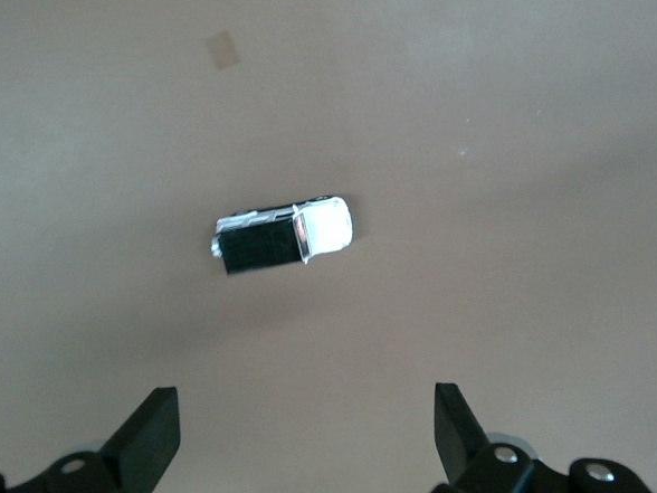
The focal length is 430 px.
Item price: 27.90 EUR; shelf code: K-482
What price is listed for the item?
The listed price is 27.90 EUR.
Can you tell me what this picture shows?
A small white toy vehicle with a black roof sits on a plain greyish-beige surface, with two black gripper fingers at the bottom edge.
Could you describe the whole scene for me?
The view looks down on a smooth, mostly bare greyish-beige surface with a miniature car near the middle. A faint tan square mark is visible towards the upper left. Dark gripper parts with metal screws reach in from the bottom corners.
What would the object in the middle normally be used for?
Playing or display
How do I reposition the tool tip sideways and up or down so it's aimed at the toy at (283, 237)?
Left by 4.0 cm, up by 3.4 cm
